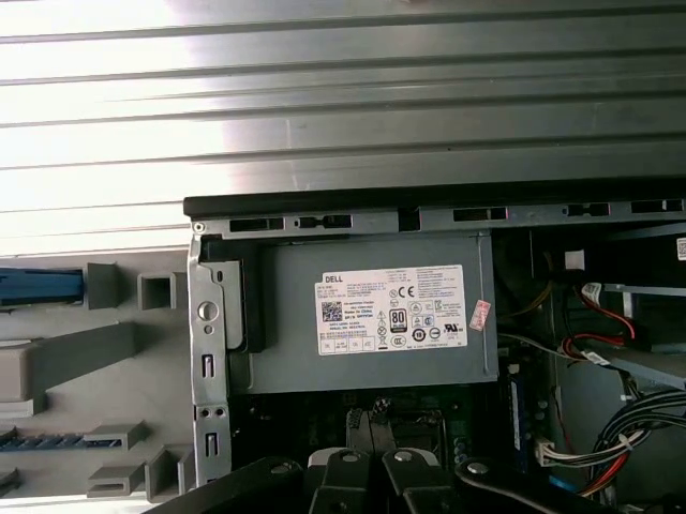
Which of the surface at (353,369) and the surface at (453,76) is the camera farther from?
The surface at (453,76)
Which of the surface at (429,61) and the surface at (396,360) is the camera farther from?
The surface at (429,61)
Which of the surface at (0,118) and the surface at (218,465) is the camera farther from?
The surface at (0,118)
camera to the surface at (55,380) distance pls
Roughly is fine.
0.26m
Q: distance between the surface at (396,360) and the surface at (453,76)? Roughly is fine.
0.28m
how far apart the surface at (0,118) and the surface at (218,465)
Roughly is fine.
0.38m
